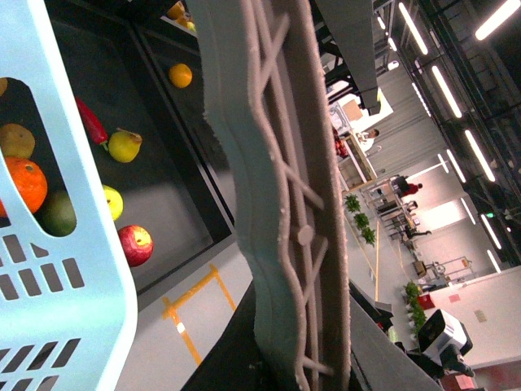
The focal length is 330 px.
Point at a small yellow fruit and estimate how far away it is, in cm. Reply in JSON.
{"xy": [124, 142], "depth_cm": 71.9}
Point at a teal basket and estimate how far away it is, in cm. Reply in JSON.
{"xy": [69, 307], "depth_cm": 23.1}
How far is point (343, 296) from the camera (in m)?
0.07
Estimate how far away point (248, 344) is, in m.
0.07
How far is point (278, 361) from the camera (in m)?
0.06
